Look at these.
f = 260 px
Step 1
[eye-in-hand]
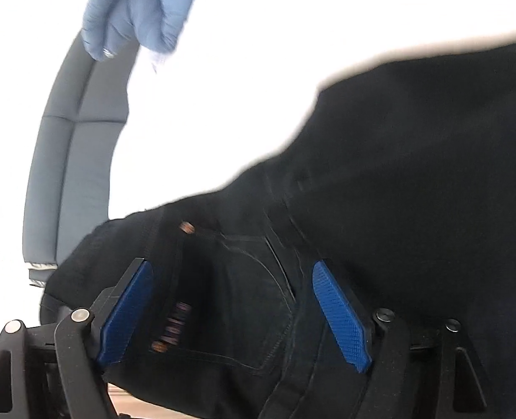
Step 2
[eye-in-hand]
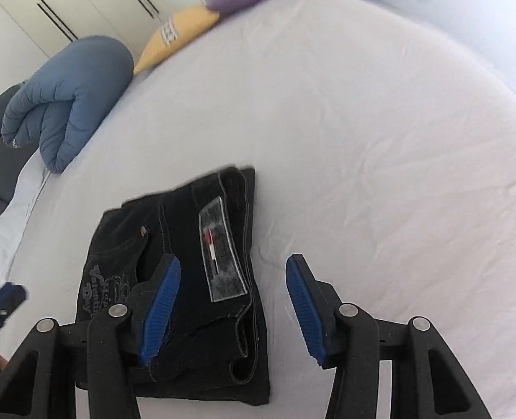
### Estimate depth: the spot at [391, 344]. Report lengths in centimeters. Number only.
6.8

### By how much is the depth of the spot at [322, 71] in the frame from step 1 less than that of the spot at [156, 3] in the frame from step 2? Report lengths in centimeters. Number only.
142.2

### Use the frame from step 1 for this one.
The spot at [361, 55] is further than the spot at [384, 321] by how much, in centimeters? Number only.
8.4

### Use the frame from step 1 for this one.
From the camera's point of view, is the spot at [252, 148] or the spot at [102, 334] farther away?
spot at [252, 148]

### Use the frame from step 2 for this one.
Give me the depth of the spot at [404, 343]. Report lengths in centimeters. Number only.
6.8

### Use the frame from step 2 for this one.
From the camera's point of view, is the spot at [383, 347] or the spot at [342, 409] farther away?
spot at [383, 347]

